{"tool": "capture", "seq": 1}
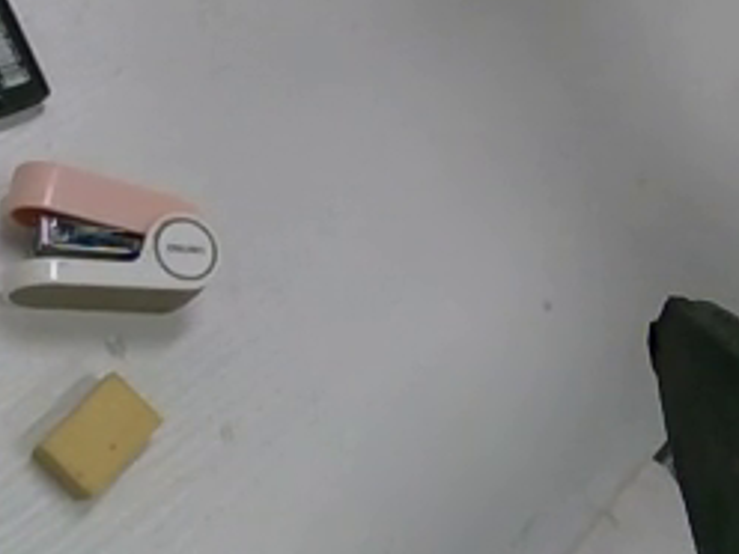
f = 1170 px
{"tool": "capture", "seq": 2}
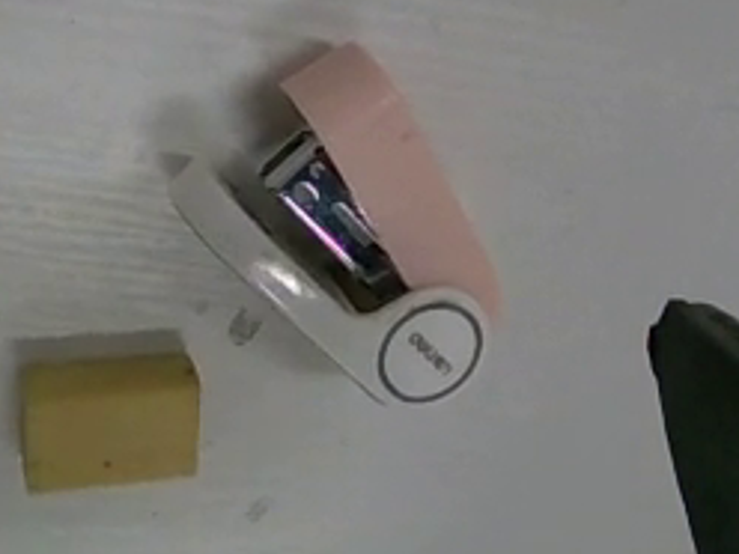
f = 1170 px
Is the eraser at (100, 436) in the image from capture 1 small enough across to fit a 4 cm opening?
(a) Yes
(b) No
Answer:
(a) Yes
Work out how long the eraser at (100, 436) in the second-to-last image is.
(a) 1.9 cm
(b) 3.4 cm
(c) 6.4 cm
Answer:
(b) 3.4 cm
